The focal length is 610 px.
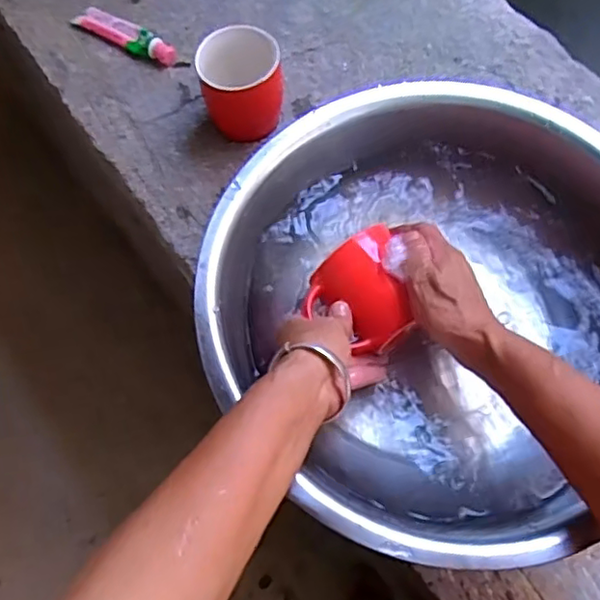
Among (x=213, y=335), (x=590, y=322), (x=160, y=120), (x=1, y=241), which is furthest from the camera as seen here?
(x=1, y=241)

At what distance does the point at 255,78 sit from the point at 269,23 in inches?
5.95

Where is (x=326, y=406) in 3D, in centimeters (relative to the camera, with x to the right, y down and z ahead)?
(1.7, 7.0, 39.6)

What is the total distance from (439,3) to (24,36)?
47.7 centimetres

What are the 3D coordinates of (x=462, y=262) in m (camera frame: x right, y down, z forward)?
(0.124, -0.028, 0.461)

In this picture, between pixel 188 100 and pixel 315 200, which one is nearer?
pixel 315 200

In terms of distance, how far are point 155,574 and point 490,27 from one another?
2.104ft

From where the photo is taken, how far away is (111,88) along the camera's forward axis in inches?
26.18

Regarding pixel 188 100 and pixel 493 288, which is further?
pixel 188 100

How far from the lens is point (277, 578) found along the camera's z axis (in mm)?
1138

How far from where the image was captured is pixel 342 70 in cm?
65.4

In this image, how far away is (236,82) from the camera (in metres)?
0.568

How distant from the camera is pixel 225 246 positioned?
45.7cm

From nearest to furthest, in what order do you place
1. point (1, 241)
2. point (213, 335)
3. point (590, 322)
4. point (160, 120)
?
point (213, 335), point (590, 322), point (160, 120), point (1, 241)

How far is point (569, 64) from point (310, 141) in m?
0.354

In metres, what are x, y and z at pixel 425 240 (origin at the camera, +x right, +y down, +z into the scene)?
(0.099, -0.047, 0.476)

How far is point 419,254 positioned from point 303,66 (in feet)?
1.012

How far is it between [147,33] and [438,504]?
56.7cm

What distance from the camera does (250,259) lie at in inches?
19.47

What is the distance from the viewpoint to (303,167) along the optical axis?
0.509 meters

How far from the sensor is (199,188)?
23.76 inches

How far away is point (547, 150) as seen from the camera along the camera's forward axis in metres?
0.504

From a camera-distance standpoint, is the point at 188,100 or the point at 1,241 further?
the point at 1,241
